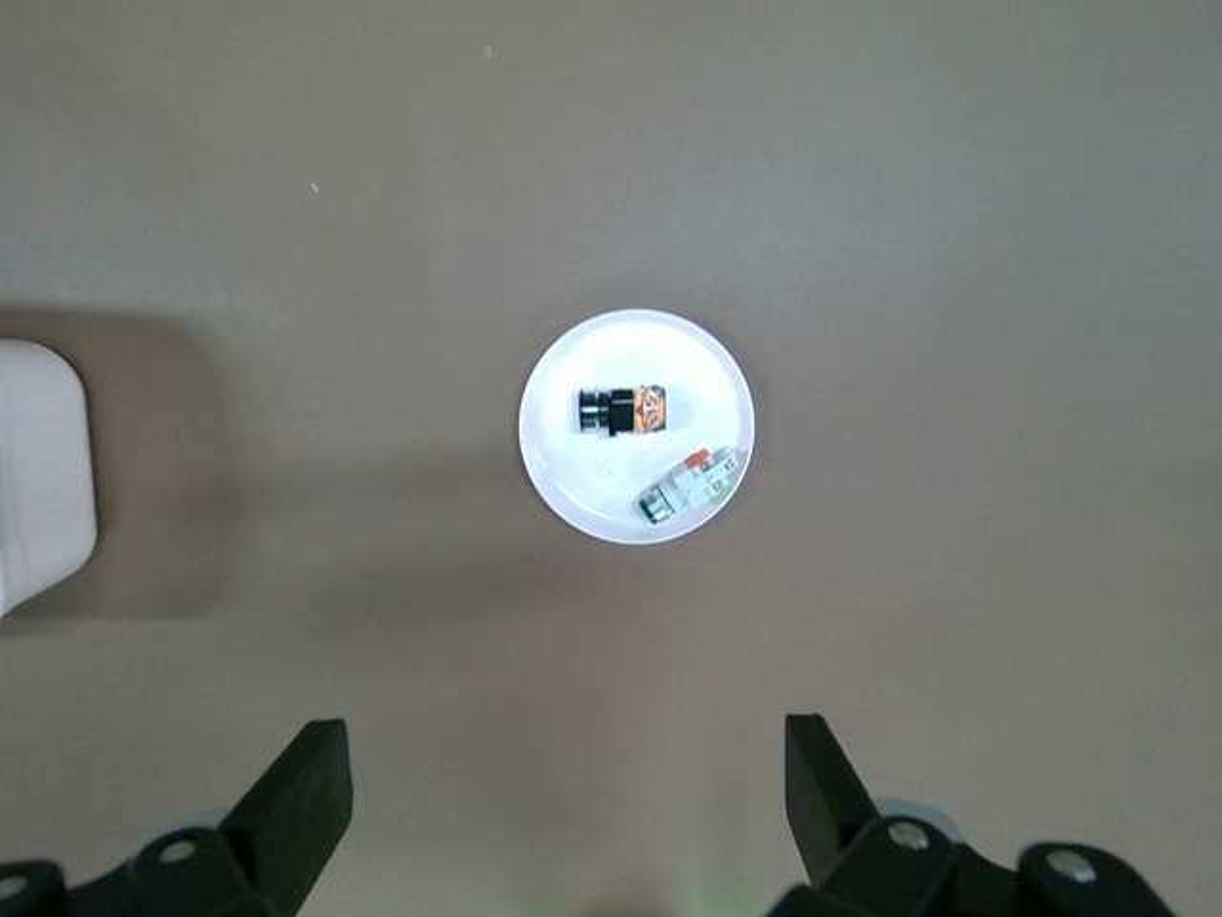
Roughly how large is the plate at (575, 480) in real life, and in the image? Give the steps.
Actual span ≈ 18.6 cm
Opposite edges: (518, 427), (755, 427)
Apparent span = 755 − 518 = 237 px
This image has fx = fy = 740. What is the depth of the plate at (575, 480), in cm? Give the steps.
Depth = focal length × actual span / apparent span = 740 × 18.6 / 237 = 58.1 cm
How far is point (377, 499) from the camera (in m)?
0.608
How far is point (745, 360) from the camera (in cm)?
58.7
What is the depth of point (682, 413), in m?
0.592
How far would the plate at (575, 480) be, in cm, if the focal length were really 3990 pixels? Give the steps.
Depth = focal length × actual span / apparent span = 3990 × 18.6 / 237 = 313.1 cm
